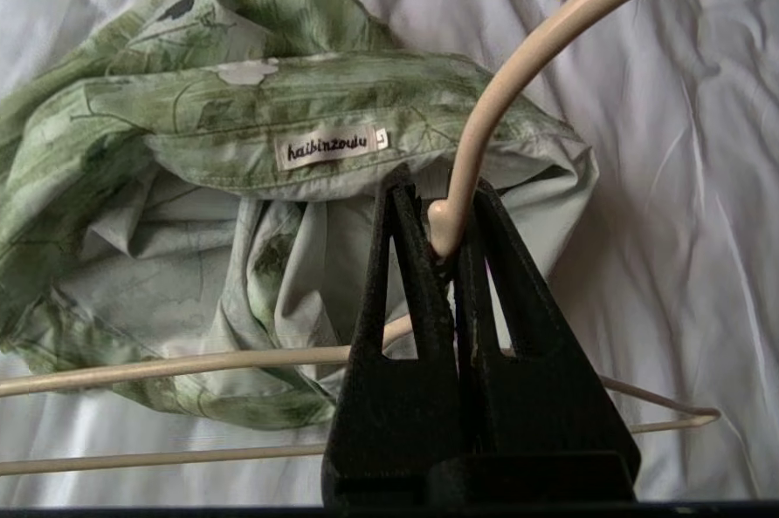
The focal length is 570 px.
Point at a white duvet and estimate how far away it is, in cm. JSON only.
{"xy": [704, 87], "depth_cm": 45.4}
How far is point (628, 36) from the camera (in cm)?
44.2
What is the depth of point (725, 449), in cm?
39.6
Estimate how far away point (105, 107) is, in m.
0.27
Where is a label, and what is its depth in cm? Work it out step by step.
Pixel: (332, 144)
Edges: (276, 155), (386, 132)
Span in the image = √((386 - 276)² + (155 - 132)²) = 112 px
Actual span ≈ 5.8 cm
Distance from the camera = focal length · actual span / span in the image = 570 · 5.8 / 112 = 29.5 cm
